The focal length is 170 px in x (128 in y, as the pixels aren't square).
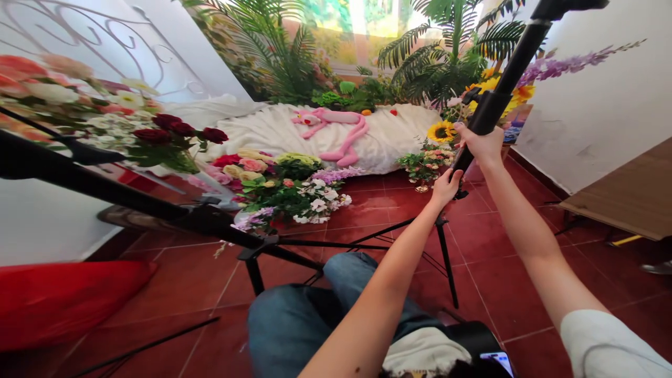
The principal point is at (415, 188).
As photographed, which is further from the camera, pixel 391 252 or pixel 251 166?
pixel 251 166

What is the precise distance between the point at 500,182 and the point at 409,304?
46.0cm

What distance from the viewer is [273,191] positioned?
1021 millimetres

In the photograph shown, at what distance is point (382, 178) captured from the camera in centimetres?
168.6

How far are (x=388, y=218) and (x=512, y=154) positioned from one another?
7.418 feet

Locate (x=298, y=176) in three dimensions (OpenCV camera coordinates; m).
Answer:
(-0.711, -0.099, 1.020)

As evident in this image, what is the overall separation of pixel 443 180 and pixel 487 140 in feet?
0.521

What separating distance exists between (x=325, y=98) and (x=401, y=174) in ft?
4.445

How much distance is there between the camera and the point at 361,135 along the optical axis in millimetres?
1412

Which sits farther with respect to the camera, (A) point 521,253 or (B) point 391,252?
(A) point 521,253

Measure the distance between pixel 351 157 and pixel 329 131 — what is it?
20.75 inches

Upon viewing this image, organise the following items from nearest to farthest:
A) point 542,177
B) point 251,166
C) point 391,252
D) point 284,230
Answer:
point 391,252 → point 284,230 → point 251,166 → point 542,177

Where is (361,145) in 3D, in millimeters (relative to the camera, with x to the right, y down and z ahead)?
(-441, -470, 1369)

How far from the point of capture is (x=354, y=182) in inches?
65.03

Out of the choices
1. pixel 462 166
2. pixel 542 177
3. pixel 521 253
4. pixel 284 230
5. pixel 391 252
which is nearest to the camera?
pixel 391 252

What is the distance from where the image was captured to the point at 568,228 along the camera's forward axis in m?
1.527

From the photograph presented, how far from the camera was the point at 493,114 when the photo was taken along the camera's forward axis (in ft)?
0.857

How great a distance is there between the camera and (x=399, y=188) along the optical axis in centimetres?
162.8

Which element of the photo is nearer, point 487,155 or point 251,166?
point 487,155

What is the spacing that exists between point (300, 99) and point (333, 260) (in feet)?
8.472

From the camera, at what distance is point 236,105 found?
1.678 metres

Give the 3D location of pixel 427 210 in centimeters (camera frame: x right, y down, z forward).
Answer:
(2.6, 6.0, 36.1)

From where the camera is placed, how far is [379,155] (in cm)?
137.3
